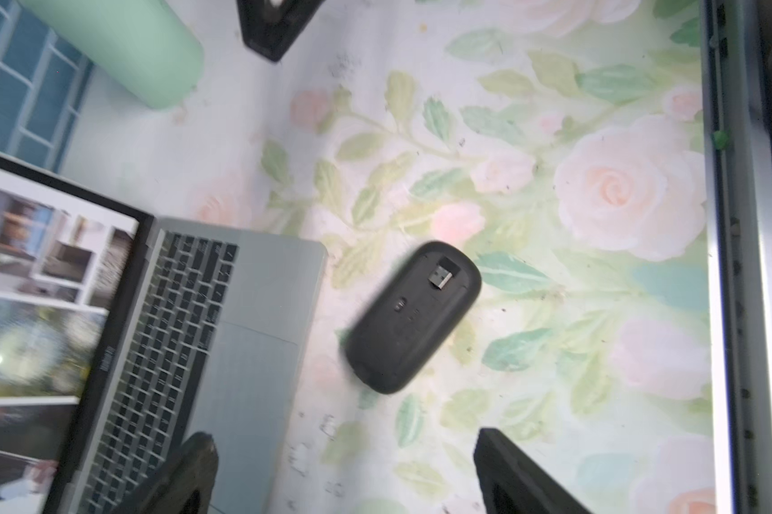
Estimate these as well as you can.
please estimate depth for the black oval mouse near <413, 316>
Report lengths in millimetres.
~213 mm

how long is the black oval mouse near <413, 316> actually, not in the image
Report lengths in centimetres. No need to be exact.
~11 cm

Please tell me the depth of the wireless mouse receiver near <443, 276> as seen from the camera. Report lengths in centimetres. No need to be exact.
~21 cm

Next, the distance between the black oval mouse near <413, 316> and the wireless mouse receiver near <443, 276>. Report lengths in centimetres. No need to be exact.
~3 cm

